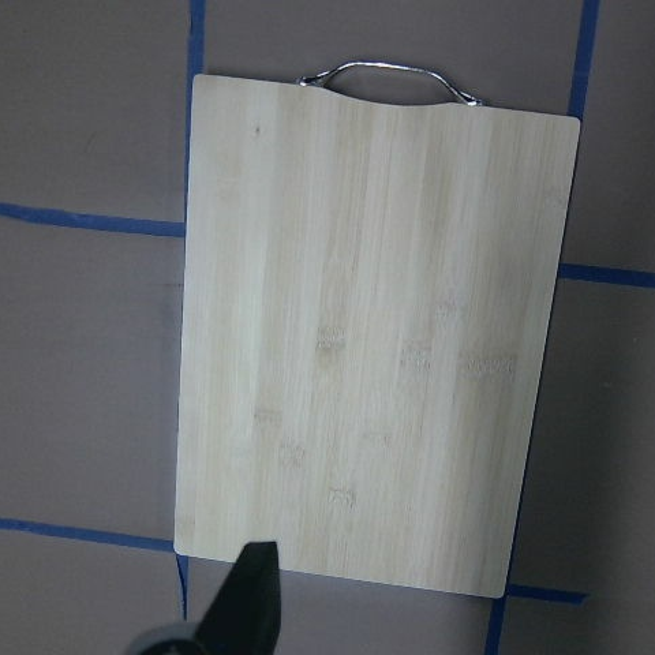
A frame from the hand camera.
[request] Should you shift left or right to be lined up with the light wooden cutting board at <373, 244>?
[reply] Left, that's it.
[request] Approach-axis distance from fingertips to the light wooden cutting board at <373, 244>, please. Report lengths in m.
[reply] Around 0.261m to go.
